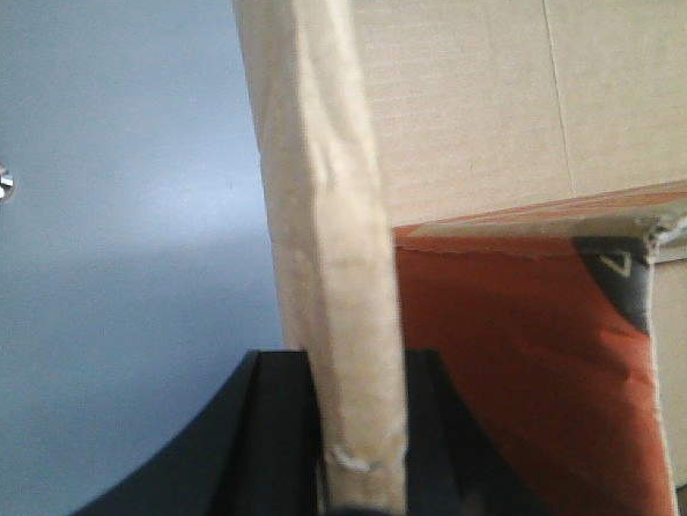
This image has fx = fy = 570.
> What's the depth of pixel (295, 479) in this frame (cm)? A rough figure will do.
8 centimetres.
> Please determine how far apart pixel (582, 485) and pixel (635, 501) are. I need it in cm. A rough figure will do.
2 centimetres.
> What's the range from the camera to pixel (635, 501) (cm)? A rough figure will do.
13 centimetres.
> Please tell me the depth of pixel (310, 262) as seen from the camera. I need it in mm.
85 millimetres.
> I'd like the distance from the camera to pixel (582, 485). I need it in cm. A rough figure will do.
15 centimetres.
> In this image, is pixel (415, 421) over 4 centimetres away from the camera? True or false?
True.
